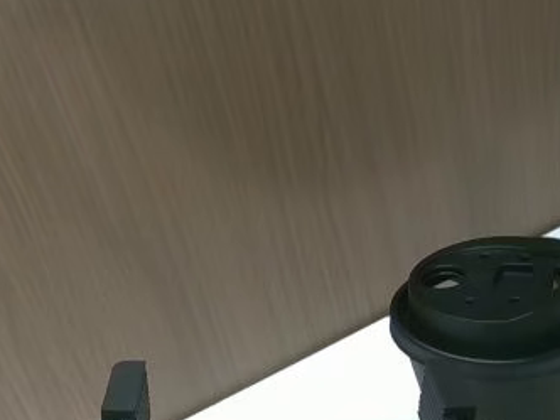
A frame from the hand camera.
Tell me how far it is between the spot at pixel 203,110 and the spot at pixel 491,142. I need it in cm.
21.6 centimeters
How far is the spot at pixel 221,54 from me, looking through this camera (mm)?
369 millimeters
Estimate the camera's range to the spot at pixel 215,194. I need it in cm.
38.8 centimeters
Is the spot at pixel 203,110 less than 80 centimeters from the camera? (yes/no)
Yes
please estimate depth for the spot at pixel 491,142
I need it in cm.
47.2 centimeters
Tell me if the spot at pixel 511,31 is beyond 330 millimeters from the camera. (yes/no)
Yes
